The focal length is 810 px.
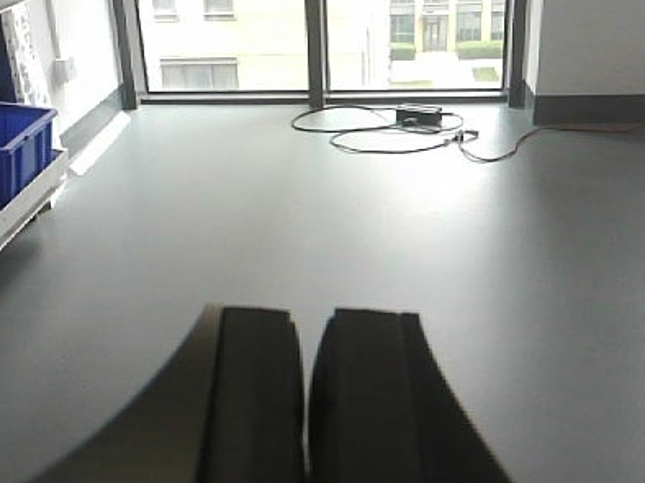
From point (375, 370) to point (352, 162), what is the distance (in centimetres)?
237.5

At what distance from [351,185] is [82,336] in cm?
88.7

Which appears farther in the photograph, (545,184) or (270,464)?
(545,184)

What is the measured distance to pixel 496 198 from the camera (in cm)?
218.0

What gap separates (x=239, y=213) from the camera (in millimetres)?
2258

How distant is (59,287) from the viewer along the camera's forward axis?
2.03m

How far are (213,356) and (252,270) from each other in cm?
188.7

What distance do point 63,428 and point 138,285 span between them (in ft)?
1.44

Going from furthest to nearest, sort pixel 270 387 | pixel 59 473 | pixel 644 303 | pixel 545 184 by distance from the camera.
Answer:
pixel 545 184
pixel 644 303
pixel 270 387
pixel 59 473

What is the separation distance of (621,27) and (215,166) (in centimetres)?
148.0

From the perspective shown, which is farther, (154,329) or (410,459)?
(154,329)

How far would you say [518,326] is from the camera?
170.0 centimetres

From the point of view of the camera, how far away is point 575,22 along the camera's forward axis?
114.85 inches

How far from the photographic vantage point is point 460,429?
9.4cm

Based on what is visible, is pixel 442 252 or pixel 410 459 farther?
pixel 442 252

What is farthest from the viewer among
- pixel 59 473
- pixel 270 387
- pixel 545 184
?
pixel 545 184

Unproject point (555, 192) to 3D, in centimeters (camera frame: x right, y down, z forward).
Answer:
(62.4, -13.3, 219.8)

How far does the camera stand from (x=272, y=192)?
2.35m

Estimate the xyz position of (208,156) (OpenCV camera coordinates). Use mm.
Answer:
(-383, -286, 2689)

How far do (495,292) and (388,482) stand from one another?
177.8cm

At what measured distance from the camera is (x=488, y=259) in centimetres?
192.4

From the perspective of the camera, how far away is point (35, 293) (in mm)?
1992

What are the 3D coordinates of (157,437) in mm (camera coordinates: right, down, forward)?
(-17, 20, 84)
